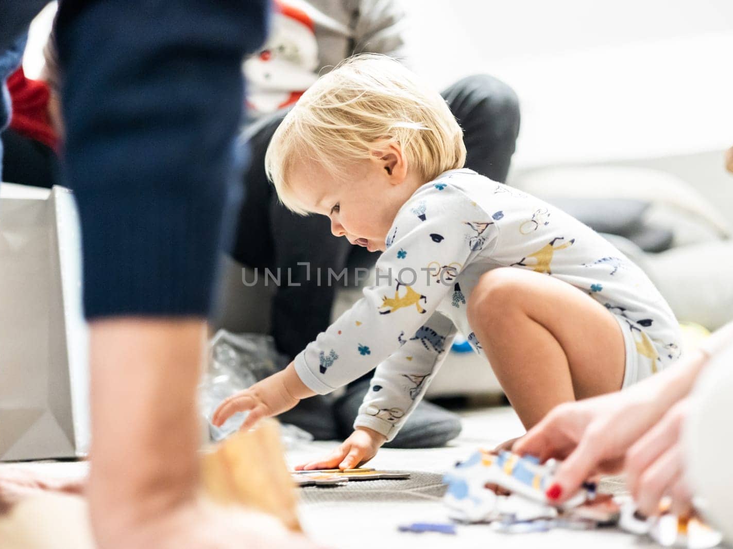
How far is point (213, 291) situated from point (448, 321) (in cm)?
71

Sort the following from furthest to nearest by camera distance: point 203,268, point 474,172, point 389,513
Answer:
point 474,172 → point 389,513 → point 203,268

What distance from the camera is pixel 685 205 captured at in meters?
2.45

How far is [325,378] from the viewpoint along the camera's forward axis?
2.67ft

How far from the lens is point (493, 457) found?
583mm

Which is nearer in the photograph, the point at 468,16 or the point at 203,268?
the point at 203,268

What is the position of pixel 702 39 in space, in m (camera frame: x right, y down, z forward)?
(1.18, -0.83, 2.61)

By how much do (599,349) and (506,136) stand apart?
48 centimetres

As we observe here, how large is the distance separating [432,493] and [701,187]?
7.35 feet

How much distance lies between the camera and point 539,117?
2933 mm

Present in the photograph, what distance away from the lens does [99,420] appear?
0.31 metres

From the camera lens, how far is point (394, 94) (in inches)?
38.6

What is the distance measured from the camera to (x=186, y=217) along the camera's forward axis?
0.32 meters

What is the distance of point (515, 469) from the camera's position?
0.55m

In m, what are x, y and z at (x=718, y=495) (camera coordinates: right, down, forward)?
(0.19, 0.12, 0.39)

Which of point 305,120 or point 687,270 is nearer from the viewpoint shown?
point 305,120

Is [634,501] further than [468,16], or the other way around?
[468,16]

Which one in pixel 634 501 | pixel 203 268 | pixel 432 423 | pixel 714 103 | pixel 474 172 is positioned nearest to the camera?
pixel 203 268

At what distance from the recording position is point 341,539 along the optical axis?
53 cm

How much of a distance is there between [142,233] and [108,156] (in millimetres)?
36

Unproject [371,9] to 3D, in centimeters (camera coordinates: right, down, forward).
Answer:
(1, -55, 153)

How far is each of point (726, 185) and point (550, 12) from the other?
0.89m

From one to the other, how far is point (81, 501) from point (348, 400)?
0.79m
